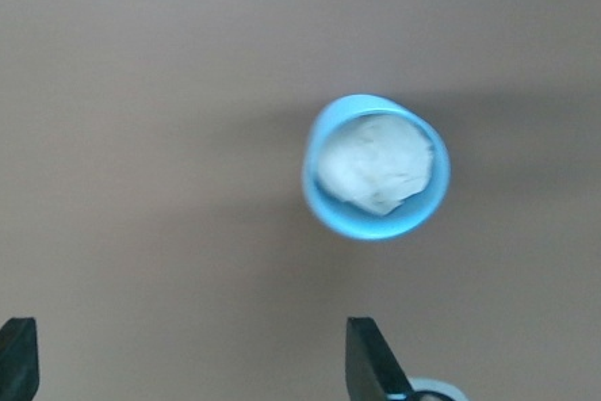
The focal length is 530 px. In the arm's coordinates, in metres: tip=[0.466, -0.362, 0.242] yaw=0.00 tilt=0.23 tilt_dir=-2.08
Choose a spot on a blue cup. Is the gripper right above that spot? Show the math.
Blue cup: pixel (337, 216)
Going straight down, the gripper lands at: (249, 120)
Gap right in the picture ≈ 0.059 m
Gap up in the picture ≈ -0.032 m
Picture right, in the arm's axes = (cos(yaw), sin(yaw)) = (cos(0.00), sin(0.00)) = (1.000, 0.000)
Picture up, in the arm's axes = (-sin(yaw), cos(yaw)) = (0.000, 1.000)
Move = gap right × picture right + gap up × picture up = 0.059 × (1.000, 0.000) + (-0.032) × (0.000, 1.000) = (0.059, -0.032) m
Goal = tip + move = (0.466, -0.362) + (0.059, -0.032) = (0.525, -0.394) m
Length of the move = √(0.059² + (-0.032)²) = 0.067 m
Lined up (within 0.02 m)? 0.067 ≥ 0.02, so no
